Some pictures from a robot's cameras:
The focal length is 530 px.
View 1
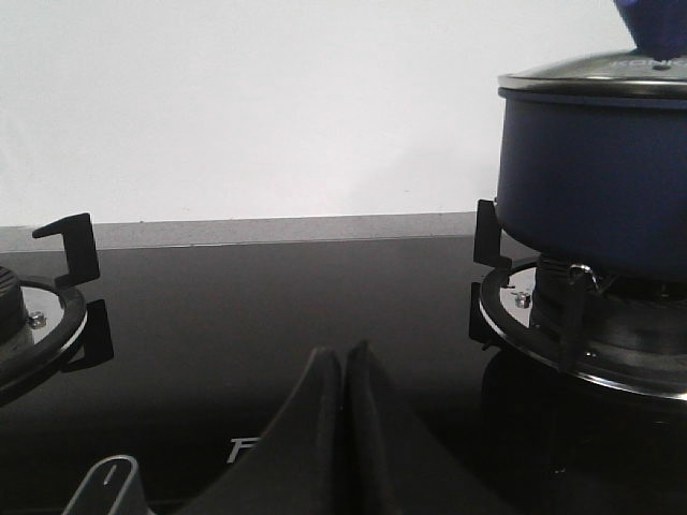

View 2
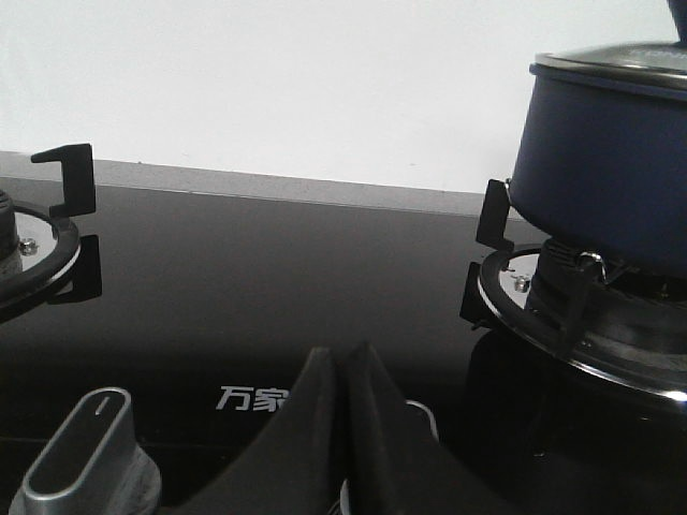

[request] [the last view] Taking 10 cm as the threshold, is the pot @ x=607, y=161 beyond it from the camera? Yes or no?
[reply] yes
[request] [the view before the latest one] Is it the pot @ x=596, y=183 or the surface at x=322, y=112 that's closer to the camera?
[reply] pot @ x=596, y=183
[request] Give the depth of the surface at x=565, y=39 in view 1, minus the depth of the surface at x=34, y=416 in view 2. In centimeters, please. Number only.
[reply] 32.2
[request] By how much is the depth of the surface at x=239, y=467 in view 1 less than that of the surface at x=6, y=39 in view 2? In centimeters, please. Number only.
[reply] 42.5
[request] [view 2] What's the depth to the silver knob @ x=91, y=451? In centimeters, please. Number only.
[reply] 14.8
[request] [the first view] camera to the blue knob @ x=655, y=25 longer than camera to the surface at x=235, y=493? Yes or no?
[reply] yes
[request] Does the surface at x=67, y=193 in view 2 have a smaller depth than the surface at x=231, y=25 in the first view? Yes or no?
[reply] yes
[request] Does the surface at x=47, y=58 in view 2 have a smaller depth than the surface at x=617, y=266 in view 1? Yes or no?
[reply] no
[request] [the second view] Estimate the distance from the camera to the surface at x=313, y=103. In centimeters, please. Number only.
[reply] 53.5
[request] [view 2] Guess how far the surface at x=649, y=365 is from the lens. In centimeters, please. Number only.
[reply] 27.4
